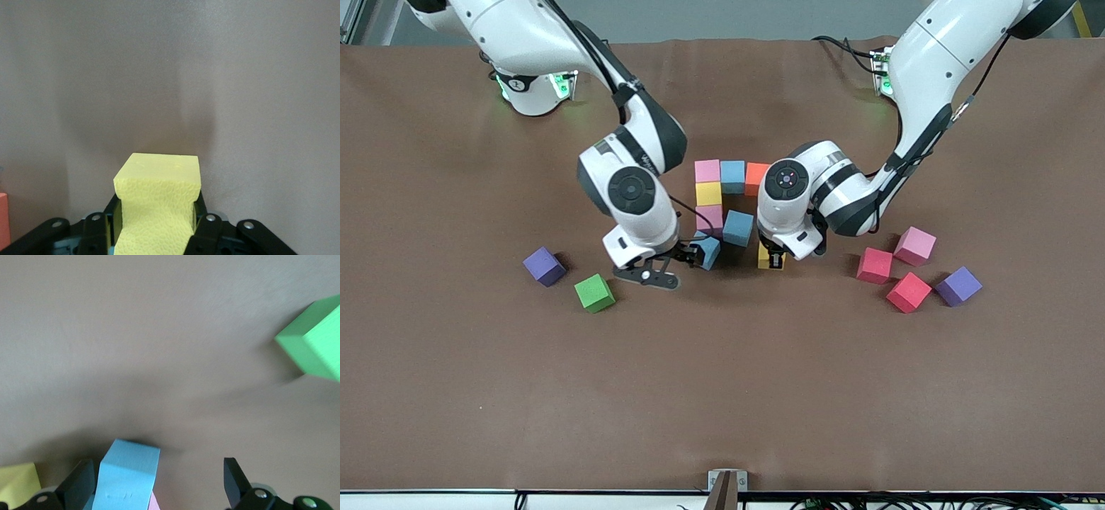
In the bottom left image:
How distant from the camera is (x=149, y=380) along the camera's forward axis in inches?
10.54

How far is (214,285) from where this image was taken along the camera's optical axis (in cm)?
24.5

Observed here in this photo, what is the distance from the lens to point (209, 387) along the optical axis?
0.266 m

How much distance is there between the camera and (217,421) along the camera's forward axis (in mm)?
274

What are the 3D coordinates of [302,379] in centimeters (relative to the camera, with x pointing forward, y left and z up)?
(26.1, -15.9, 0.3)

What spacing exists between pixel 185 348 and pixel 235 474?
165mm

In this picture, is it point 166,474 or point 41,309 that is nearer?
point 41,309

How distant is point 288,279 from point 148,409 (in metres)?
0.220

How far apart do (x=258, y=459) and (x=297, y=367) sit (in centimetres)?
12.7

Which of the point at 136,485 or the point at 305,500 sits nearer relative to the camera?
the point at 305,500

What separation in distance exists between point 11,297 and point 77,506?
251 millimetres

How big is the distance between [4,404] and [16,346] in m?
0.077

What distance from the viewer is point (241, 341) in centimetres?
25.5

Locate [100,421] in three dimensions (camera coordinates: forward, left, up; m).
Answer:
(0.280, 0.087, -0.050)

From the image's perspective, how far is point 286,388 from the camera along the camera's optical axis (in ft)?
0.865

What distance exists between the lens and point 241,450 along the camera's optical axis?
0.280m

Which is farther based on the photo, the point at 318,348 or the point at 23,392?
the point at 23,392

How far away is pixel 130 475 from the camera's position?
22.0 cm

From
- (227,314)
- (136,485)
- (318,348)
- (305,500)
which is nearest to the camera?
(305,500)

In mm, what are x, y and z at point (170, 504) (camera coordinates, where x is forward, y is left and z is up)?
(298, 0, -166)

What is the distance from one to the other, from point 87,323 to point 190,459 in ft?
0.691

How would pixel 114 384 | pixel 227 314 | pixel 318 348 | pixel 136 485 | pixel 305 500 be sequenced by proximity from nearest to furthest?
pixel 305 500 → pixel 318 348 → pixel 136 485 → pixel 227 314 → pixel 114 384

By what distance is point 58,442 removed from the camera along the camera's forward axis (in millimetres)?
288
